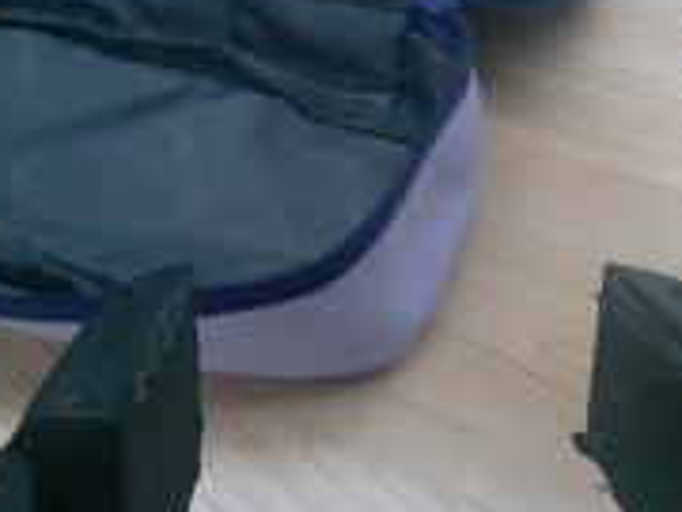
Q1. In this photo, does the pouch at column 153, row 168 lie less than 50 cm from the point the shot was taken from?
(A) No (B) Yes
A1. B

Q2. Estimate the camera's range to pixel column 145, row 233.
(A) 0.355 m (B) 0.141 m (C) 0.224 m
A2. C

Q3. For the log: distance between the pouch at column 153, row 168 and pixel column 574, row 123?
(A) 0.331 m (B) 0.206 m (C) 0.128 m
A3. C

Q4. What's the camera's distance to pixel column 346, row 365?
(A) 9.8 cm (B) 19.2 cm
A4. B

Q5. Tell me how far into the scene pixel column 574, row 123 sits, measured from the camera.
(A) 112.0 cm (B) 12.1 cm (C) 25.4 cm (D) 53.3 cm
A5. C

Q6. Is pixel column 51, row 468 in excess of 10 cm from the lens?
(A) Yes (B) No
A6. B

